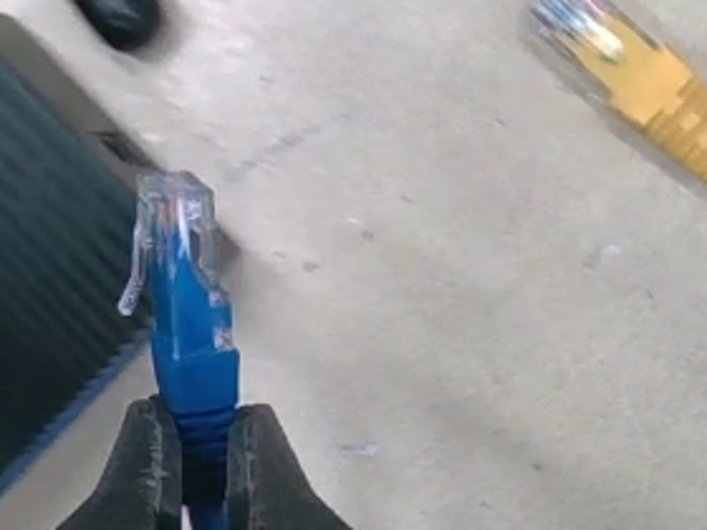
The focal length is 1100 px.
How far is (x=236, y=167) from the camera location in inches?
8.31

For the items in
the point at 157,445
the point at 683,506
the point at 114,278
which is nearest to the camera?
the point at 157,445

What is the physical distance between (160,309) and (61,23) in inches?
3.88

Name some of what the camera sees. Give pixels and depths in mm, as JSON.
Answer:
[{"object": "blue plug", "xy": [185, 283], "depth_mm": 134}]

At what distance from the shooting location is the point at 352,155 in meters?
0.209

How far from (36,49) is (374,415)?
0.315ft

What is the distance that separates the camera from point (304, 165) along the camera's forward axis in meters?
0.210

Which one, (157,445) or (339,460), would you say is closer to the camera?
(157,445)

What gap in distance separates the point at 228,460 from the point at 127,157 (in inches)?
3.72

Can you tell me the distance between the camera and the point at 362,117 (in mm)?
208

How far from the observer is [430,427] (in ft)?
0.698

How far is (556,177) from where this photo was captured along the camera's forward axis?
0.674 feet

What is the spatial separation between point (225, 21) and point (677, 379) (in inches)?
4.20

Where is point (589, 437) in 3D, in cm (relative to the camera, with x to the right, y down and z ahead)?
(4.3, 3.2, 21.0)

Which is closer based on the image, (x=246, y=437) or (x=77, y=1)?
(x=246, y=437)

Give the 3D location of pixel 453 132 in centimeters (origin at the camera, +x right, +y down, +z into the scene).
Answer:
(1.8, -2.4, 20.6)

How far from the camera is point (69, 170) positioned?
0.188 metres

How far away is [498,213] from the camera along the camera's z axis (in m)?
0.207
